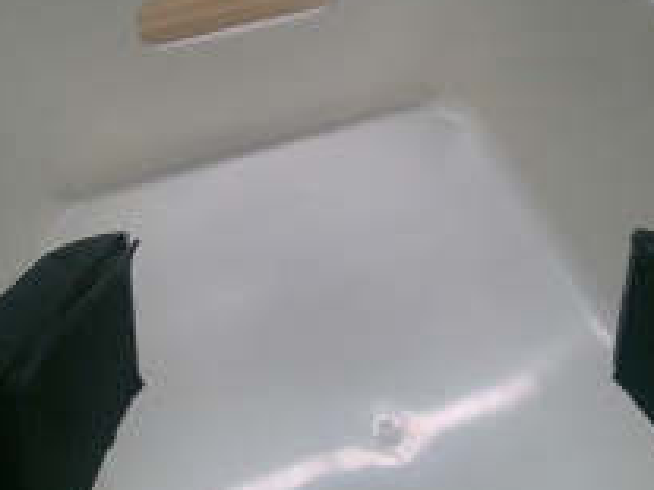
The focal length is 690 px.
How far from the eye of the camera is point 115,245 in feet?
0.298

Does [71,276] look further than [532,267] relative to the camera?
No

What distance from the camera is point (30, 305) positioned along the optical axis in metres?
0.076

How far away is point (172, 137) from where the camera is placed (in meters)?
0.256

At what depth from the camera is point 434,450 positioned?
0.219m

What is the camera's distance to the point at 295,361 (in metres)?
0.231

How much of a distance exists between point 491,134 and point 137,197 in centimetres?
14.4

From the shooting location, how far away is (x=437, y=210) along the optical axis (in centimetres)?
26.8

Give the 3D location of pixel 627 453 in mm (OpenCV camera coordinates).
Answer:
(96, 67, 222)

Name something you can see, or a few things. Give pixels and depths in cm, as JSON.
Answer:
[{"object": "bin", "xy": [30, 45], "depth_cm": 20.3}]

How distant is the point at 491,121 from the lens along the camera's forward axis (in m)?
0.280

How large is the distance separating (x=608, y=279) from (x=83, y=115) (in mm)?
190

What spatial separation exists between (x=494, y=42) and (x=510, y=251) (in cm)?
7.8

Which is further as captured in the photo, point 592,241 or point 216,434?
point 592,241

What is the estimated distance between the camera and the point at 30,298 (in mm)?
77

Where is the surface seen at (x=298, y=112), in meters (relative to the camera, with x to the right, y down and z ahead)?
(-0.012, -0.054, 0.276)

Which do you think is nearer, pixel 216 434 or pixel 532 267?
pixel 216 434

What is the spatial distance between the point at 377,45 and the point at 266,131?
55 millimetres
